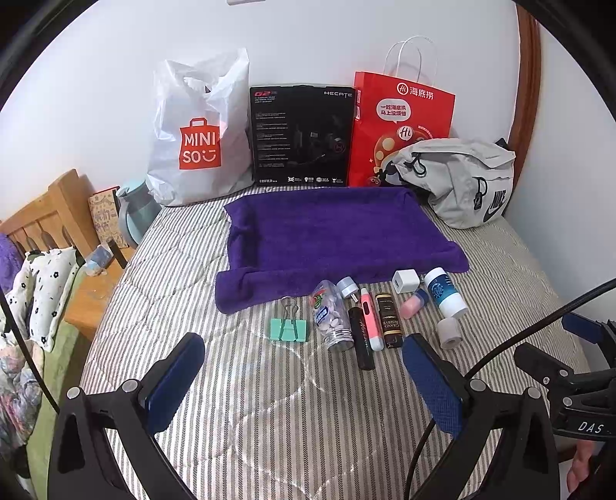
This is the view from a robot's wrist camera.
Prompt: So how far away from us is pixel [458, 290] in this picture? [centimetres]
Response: 31.5

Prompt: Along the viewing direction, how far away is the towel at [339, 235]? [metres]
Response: 0.393

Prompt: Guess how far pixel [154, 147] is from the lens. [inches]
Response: 14.9

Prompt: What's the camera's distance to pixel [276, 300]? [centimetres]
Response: 30.6

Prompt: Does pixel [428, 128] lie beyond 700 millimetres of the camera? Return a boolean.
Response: False

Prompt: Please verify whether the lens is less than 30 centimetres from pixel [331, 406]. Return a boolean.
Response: True

